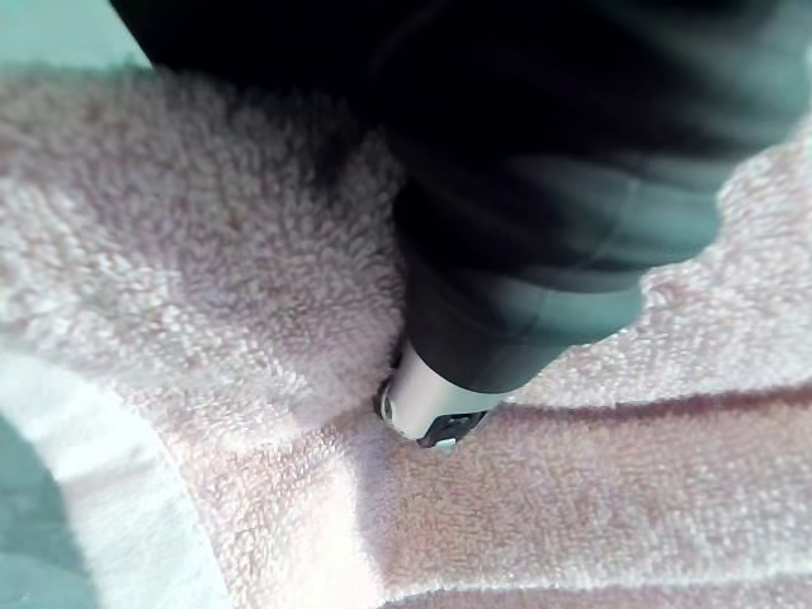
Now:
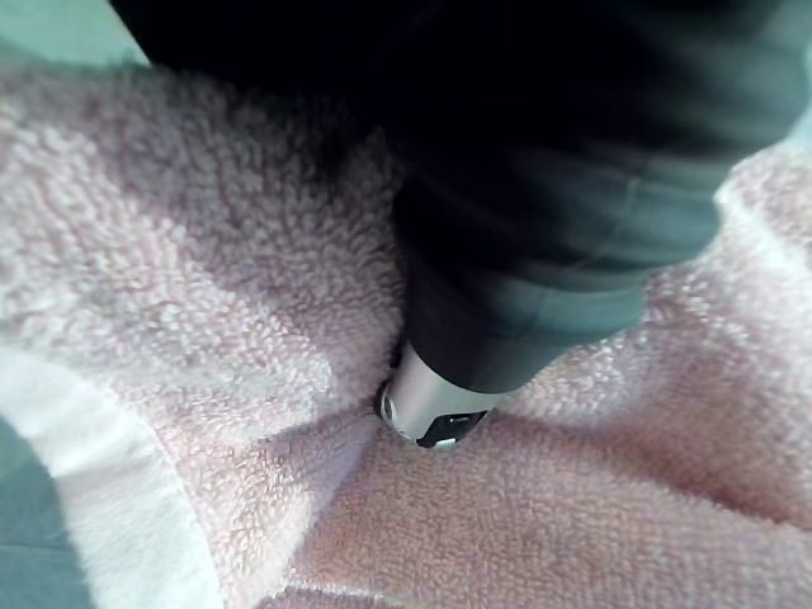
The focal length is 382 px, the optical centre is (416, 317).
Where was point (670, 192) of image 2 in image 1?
on the gripper
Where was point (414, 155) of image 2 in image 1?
on the gripper
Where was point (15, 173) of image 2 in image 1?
moved
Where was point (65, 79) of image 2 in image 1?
moved
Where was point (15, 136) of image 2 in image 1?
moved
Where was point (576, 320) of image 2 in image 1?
moved
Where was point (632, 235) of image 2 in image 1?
on the gripper
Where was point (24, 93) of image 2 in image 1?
moved
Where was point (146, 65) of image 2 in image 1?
on the gripper
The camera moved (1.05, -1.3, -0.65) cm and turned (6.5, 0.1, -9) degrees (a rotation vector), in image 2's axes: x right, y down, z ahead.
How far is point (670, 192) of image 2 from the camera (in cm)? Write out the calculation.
Match in image 1: it moves with the camera, so can't triangulate
Depth by eye ≈ 6.1 cm
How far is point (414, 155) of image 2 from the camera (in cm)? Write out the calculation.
Match in image 1: it moves with the camera, so can't triangulate
Depth by eye ≈ 7.9 cm
